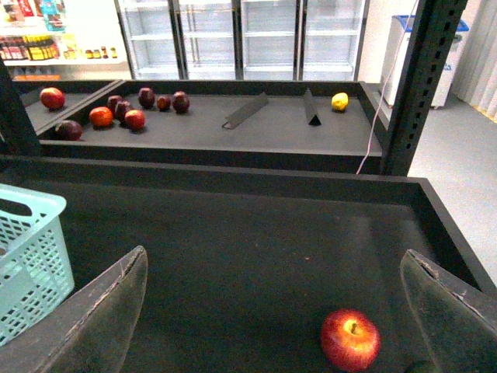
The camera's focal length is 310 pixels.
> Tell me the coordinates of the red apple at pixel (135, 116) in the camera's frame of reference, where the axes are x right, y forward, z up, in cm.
(-44.3, 120.6, 28.7)
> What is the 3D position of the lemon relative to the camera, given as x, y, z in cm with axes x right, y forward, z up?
(38.8, 130.4, 38.5)
